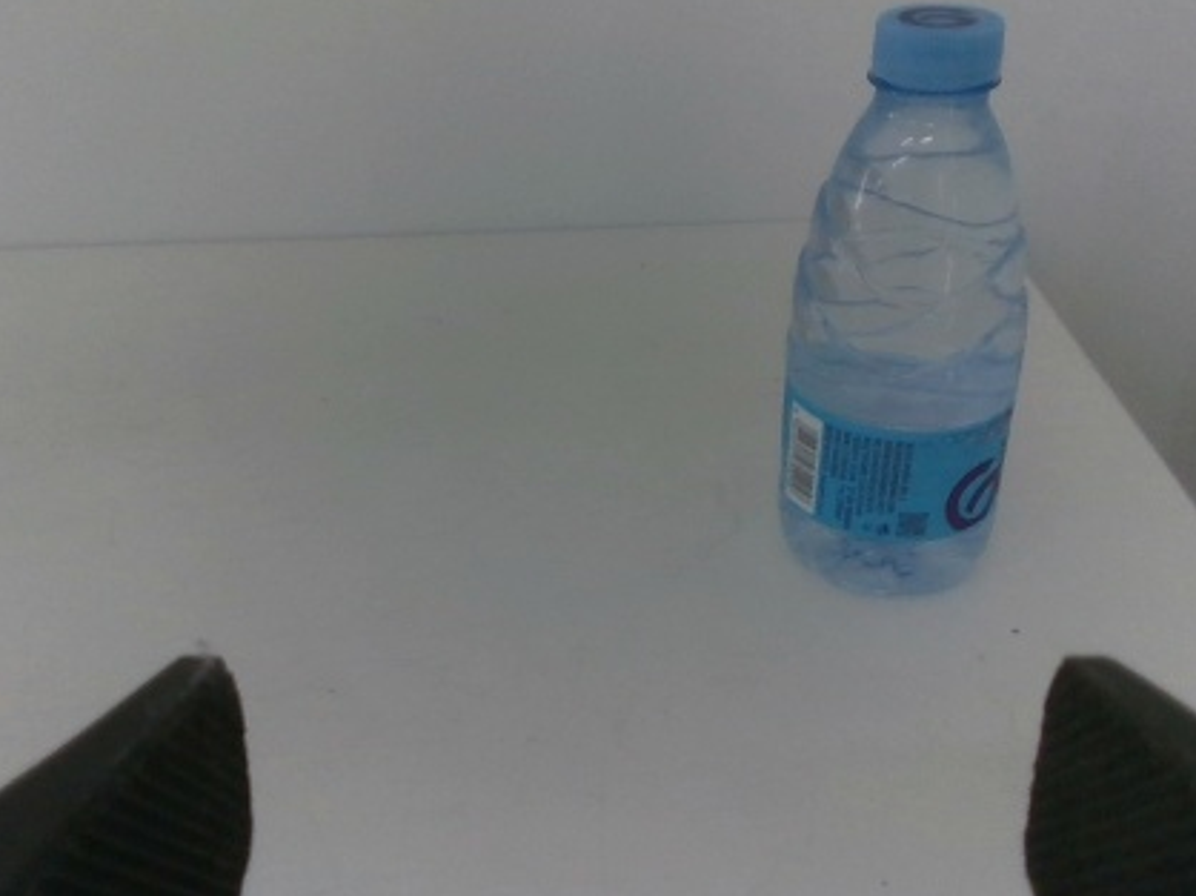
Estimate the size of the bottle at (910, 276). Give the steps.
Real span ≈ 16.9 cm
Edges: (892, 590), (926, 7)
Apparent span = √((926 - 892)² + (590 - 7)²) = 584 px
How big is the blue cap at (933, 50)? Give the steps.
Real span ≈ 3.0 cm
Edges: (874, 50), (1002, 50)
Apparent span = 1002 - 874 = 128 px
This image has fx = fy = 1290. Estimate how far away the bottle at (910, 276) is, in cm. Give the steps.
Distance = focal length × real span / apparent span = 1290 × 16.9 / 584 = 37.3 cm
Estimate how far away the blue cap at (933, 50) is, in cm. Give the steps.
Distance = focal length × real span / apparent span = 1290 × 3.0 / 128 = 30.2 cm
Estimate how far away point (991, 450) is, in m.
0.37
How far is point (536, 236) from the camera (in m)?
0.64
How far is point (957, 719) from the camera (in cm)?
35.2
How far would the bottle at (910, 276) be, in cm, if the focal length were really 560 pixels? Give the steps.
Distance = focal length × real span / apparent span = 560 × 16.9 / 584 = 16.2 cm
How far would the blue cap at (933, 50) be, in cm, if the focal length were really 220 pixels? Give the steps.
Distance = focal length × real span / apparent span = 220 × 3.0 / 128 = 5.2 cm
